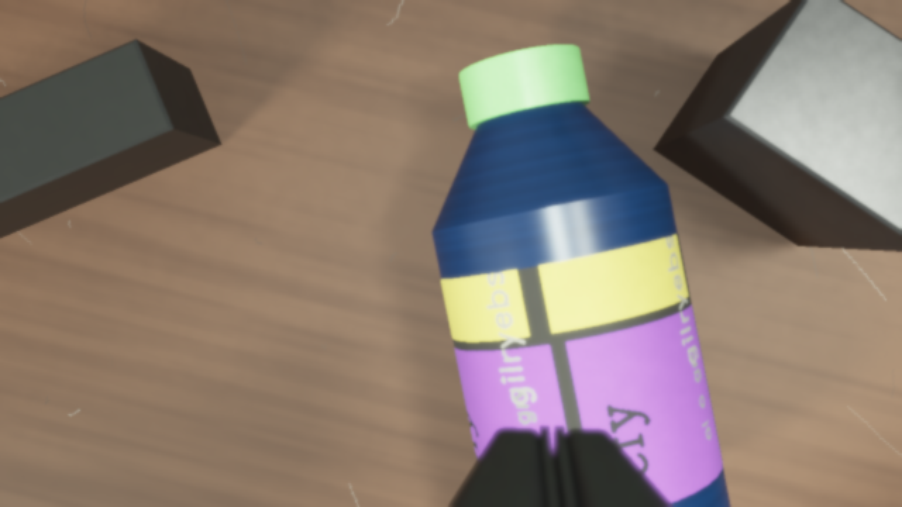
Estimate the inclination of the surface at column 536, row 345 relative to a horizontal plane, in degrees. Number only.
19
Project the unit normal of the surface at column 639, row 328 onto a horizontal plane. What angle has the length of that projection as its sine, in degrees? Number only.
23
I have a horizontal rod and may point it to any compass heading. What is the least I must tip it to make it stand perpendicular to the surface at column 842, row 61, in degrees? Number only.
90
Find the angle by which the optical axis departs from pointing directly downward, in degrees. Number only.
3
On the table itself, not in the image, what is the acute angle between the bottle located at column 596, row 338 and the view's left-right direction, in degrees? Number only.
79
